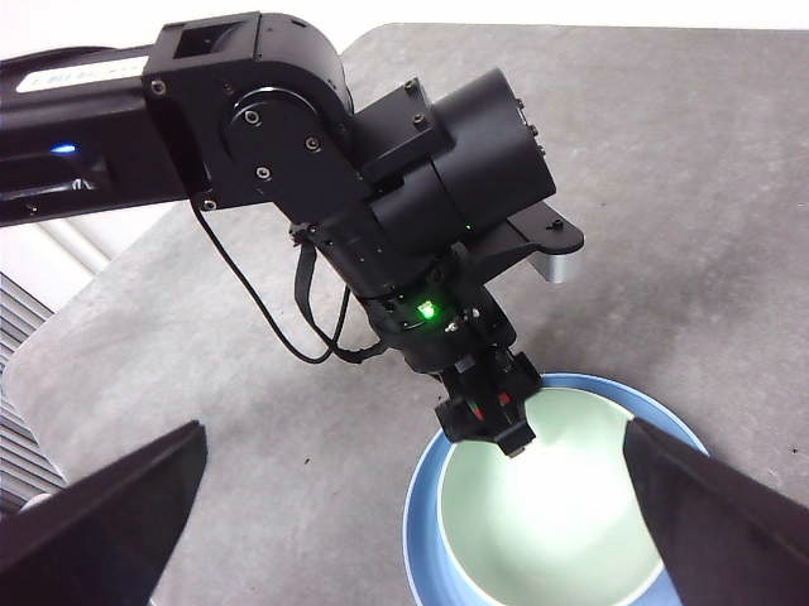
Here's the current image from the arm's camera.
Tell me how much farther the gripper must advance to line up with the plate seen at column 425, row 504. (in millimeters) 212 millimetres
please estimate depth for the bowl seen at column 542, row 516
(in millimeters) 366 millimetres
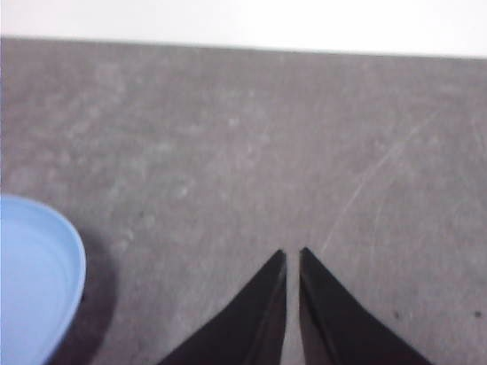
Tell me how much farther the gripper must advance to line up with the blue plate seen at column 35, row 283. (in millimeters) 111 millimetres
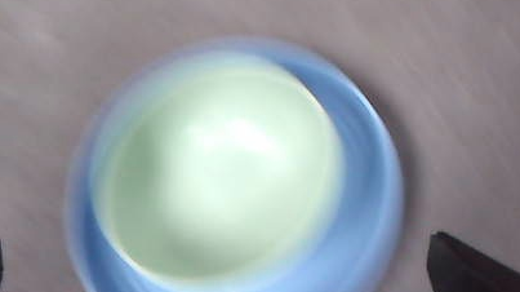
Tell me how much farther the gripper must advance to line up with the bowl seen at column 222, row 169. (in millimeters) 237 millimetres
